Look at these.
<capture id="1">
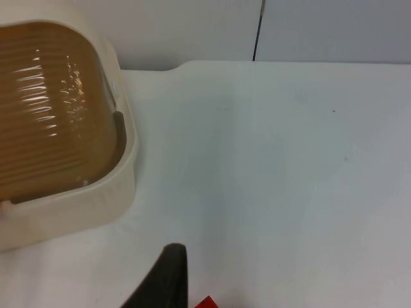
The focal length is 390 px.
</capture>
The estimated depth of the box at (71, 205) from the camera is 44.4cm.
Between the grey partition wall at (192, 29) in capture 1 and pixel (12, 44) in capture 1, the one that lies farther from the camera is the grey partition wall at (192, 29) in capture 1.
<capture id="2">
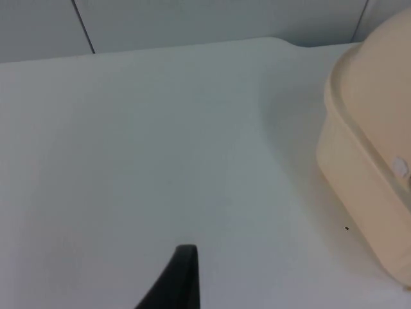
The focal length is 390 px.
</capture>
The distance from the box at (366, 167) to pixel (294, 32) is 31.2cm.
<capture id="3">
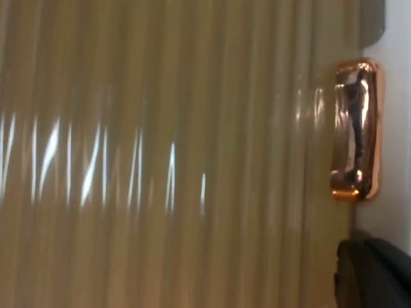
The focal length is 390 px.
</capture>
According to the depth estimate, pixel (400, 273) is 9.6cm from the camera.
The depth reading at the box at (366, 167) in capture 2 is 37.2cm.
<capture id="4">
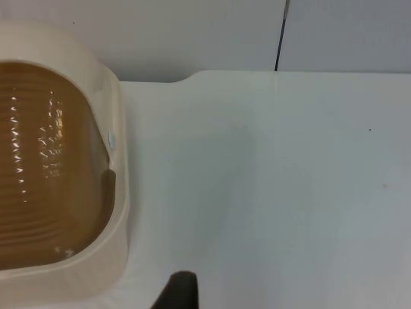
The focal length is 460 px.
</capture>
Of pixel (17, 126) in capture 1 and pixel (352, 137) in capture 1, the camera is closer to pixel (17, 126) in capture 1.
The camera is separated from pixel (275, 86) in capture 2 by 56.0cm.
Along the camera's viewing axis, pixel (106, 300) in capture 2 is 42.3cm out.
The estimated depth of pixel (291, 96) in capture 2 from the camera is 55.0cm.
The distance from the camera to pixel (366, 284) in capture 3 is 9.1cm.
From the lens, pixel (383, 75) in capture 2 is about 33.1cm away.
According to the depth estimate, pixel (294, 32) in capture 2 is 60.8cm from the camera.
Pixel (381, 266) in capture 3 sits 9.9cm from the camera.
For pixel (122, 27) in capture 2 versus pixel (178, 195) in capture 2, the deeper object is pixel (122, 27) in capture 2.
